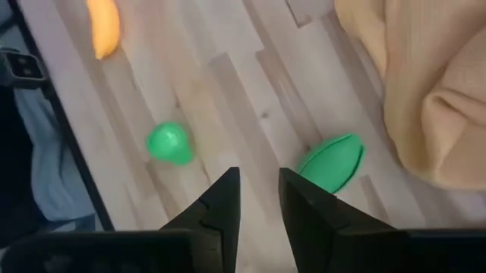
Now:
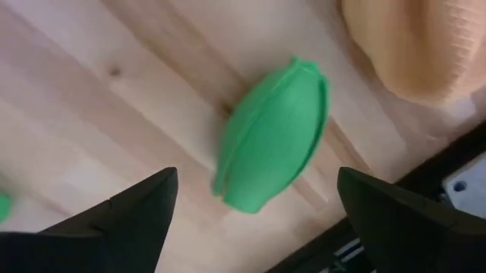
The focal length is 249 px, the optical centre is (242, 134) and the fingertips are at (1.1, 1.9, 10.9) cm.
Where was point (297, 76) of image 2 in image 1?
[347, 139]
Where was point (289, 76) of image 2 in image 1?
[343, 138]
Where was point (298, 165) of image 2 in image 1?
[335, 186]
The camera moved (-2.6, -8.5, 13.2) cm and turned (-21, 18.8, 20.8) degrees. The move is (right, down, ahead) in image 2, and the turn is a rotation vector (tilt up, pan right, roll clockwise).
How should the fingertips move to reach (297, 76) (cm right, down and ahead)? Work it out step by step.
Match in image 1: (347, 139)
Lens distortion: small
Corrected for the turn = (347, 139) rotated by (21, -18.8, -20.8) degrees = (243, 24)
Parallax in x = 243 - 297 = -54 px
Pixels from centre = 243 - 242 = 1 px
Depth = (focal length · move right - pixels from centre · move ahead) / parallax = (249 · (-2.6) - 1 · 13.2) / (-54) = (-647.4 - 13.2) / (-54) = -660.6 / (-54) = 12.2 cm
Right of the camera = (x - centre x) · depth / focal length = (297 - 242) · 12.2 / 249 = 2.7 cm
Down from the camera = (y - centre y) · depth / focal length = (76 - 134) · 12.2 / 249 = -2.8 cm
From the fingertips = (right, down, depth) - fingertips = (2.7, -2.8, 12.2) - (1.1, 1.9, 10.9) = (1.6, -4.7, 1.3) cm
Between the fingers? no
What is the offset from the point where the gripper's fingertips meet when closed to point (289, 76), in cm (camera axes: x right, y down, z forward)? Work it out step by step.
Match in image 1: (343, 138)
Lens distortion: small
Corrected for the turn = (343, 138) rotated by (21, -18.8, -20.8) degrees = (240, 25)
Parallax in y = 25 - 76 = -51 px
Pixels from centre = 25 - 134 = -109 px
Depth = (focal length · move down - pixels from centre · move ahead) / parallax = (249 · (-8.5) - (-109) · 13.2) / (-51) = (-2116.5 - (-1438.8)) / (-51) = -677.7 / (-51) = 13.3 cm
Right of the camera = (x - centre x) · depth / focal length = (289 - 242) · 13.3 / 249 = 2.5 cm
Down from the camera = (y - centre y) · depth / focal length = (76 - 134) · 13.3 / 249 = -3.1 cm
From the fingertips = (right, down, depth) - fingertips = (2.5, -3.1, 13.3) - (1.1, 1.9, 10.9) = (1.4, -5.0, 2.4) cm
Between the fingers? no
